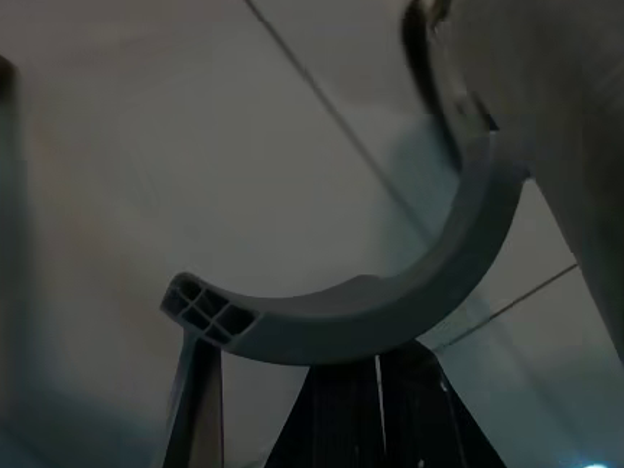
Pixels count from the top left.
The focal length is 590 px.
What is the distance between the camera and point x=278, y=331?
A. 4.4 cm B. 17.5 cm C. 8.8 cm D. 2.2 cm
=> C. 8.8 cm
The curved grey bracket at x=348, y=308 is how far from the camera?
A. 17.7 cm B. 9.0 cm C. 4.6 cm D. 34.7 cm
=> B. 9.0 cm
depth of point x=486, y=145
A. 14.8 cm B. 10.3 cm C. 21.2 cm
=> B. 10.3 cm
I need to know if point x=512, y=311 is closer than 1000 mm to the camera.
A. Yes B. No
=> A. Yes
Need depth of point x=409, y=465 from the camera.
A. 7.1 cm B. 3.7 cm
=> A. 7.1 cm
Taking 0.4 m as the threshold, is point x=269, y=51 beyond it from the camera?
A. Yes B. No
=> A. Yes
